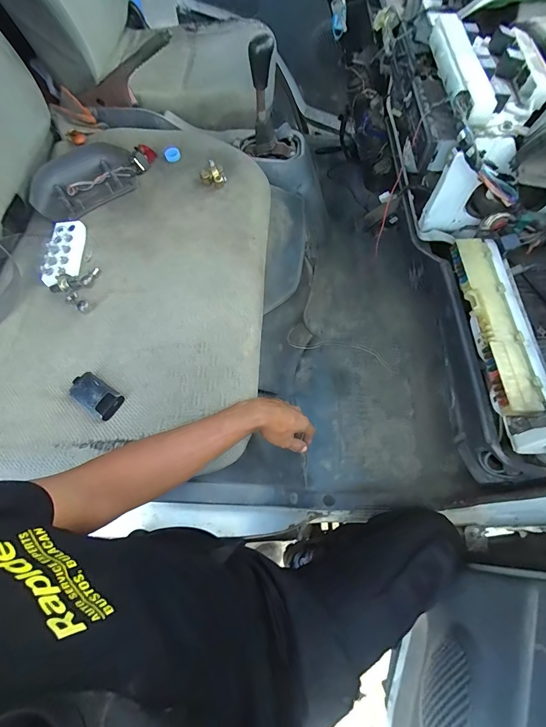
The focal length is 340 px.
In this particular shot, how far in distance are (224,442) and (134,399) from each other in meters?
0.174

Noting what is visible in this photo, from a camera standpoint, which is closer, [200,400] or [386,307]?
[200,400]

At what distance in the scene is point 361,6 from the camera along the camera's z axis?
1.004 meters

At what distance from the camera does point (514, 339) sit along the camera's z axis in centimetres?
49.3

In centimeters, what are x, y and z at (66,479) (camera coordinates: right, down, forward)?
(-24.2, 13.6, 40.4)

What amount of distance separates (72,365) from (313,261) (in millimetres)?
659

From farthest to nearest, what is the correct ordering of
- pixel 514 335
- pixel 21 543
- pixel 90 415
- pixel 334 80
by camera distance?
pixel 334 80 → pixel 90 415 → pixel 514 335 → pixel 21 543

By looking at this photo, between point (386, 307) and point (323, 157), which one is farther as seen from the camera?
point (323, 157)

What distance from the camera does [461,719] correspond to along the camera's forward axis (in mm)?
452

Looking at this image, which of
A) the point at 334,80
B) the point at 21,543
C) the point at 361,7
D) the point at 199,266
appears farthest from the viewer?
the point at 334,80

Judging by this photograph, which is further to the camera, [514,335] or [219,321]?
[219,321]

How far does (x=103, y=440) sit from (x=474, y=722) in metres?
0.622

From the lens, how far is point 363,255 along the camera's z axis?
45.33 inches

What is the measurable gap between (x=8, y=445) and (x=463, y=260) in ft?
2.590

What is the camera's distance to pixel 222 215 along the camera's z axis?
716mm

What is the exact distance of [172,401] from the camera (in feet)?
1.821

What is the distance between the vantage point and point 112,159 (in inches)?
29.83

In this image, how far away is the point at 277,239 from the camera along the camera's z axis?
2.733 ft

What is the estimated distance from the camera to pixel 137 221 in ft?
2.423

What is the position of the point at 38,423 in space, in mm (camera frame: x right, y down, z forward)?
(-374, 96, 548)

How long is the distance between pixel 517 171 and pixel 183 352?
58.8cm

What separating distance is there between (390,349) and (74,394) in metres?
0.802

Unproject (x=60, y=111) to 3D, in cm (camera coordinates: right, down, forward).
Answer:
(-57.3, -68.1, 93.0)
